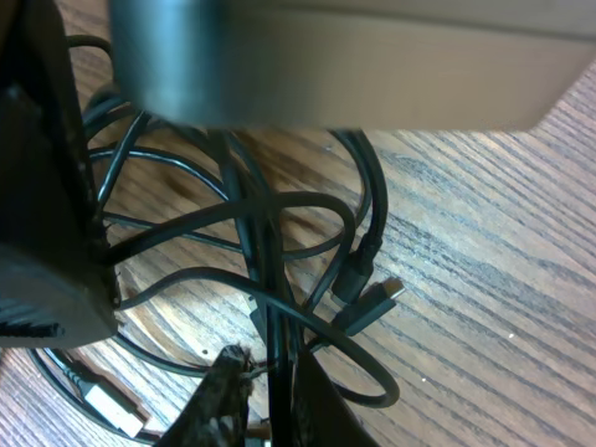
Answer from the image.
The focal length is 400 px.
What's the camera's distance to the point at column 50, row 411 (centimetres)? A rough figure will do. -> Around 18 cm.
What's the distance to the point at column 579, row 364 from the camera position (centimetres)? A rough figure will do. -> It's 16 cm away.
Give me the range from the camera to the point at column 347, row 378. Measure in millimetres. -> The depth is 172 mm.
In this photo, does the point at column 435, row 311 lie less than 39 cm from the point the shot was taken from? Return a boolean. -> true
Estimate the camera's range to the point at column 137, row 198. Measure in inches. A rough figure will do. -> Close to 7 in.
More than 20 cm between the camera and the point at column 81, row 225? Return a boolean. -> false
